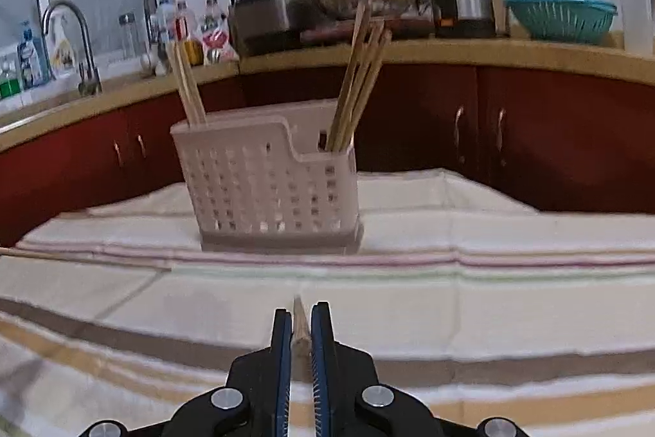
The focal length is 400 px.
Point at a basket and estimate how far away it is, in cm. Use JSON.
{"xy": [262, 186], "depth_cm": 38.4}
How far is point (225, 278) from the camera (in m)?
0.390
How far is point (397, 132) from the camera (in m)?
0.770
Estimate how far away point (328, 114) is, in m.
0.389
